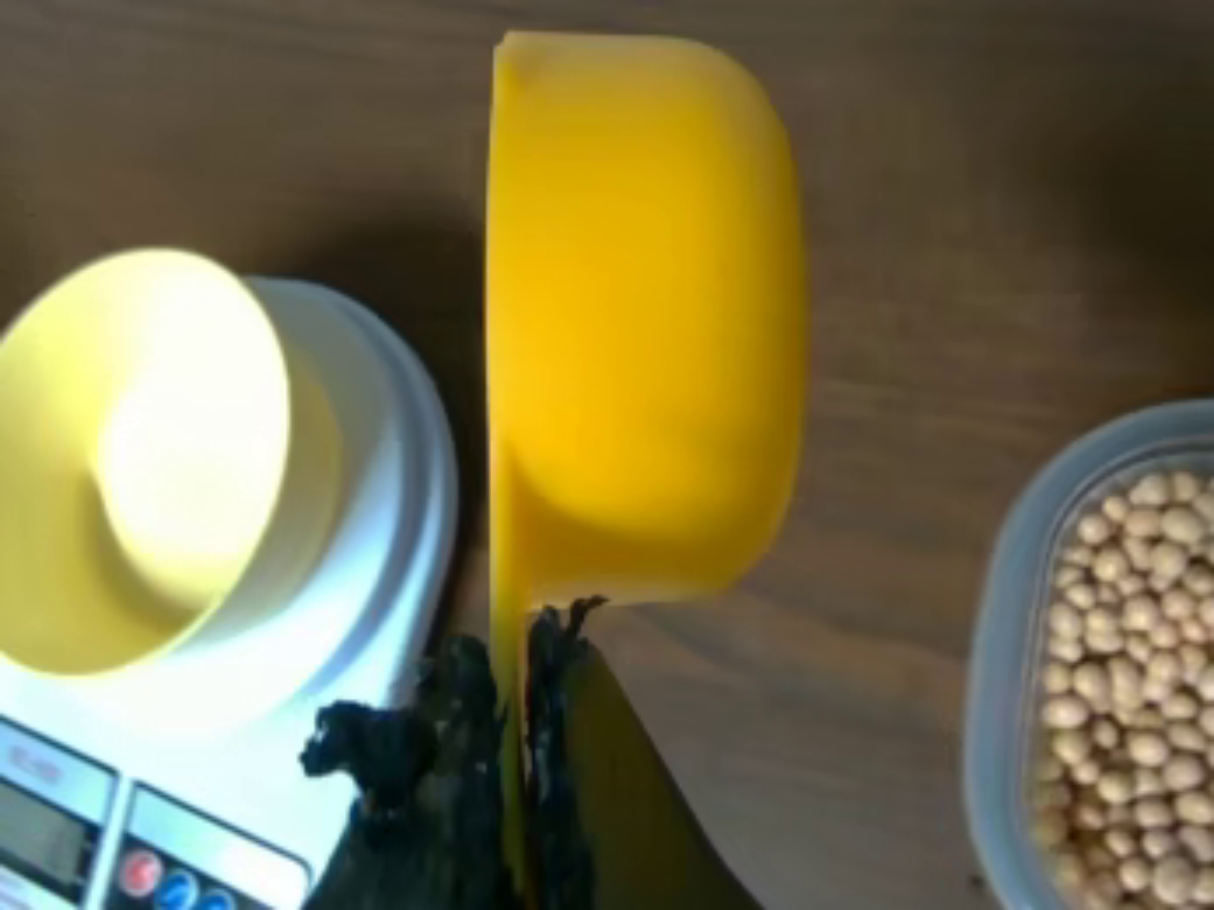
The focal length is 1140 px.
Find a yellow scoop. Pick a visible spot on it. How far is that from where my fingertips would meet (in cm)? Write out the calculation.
Where the fingertips would meet: pixel (476, 753), depth ≈ 9.5 cm
Yellow scoop: pixel (648, 278), depth ≈ 9.6 cm
Forward = object depth - fingertip depth = 9.6 - 9.5 = 0.1 cm
Right of the fingertips ≈ 1.5 cm
Down from the fingertips ≈ -4.0 cm
Distance = √(forward² + right² + down²) = √(0.1² + 1.5² + (-4.0)²) = 4.3 cm
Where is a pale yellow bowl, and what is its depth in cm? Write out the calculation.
Position in the image: (145, 453)
Edges: (68, 277), (185, 641)
Size in pixels = √((185 - 68)² + (641 - 277)²) = 382 px
Actual size ≈ 11.0 cm
Distance = focal length · actual size / size in pixels = 1140 · 11.0 / 382 = 32.8 cm
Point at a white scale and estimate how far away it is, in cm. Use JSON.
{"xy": [127, 827], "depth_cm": 33.6}
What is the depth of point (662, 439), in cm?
9.5
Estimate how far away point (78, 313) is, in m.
0.334
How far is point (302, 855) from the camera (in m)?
0.311
